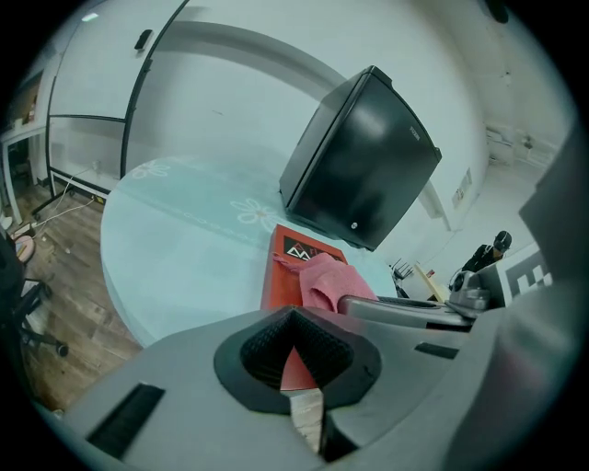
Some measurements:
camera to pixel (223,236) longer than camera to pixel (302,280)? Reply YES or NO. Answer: YES.
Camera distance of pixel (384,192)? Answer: It's roughly 36.8 centimeters from the lens.
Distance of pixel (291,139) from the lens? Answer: Roughly 74.9 centimeters from the viewpoint.
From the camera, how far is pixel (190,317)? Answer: I'd say 10.8 centimeters.
